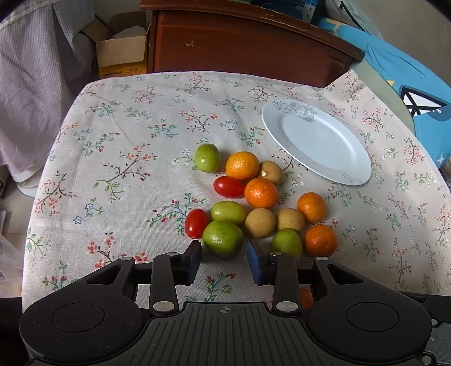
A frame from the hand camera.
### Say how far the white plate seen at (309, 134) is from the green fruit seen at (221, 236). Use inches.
approx 9.6 inches

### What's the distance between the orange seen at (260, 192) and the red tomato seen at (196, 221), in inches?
Straight line: 2.5 inches.

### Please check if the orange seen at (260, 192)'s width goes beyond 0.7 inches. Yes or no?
Yes.

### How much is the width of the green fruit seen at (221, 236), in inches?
About 1.2 inches across.

